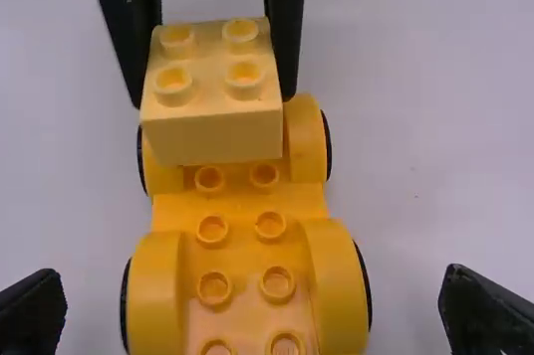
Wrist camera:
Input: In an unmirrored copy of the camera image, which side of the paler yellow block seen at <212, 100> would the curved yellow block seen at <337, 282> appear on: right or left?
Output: right
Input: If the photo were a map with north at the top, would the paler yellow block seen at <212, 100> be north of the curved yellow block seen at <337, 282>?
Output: yes
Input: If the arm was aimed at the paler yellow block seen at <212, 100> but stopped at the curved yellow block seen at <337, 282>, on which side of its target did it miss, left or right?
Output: right
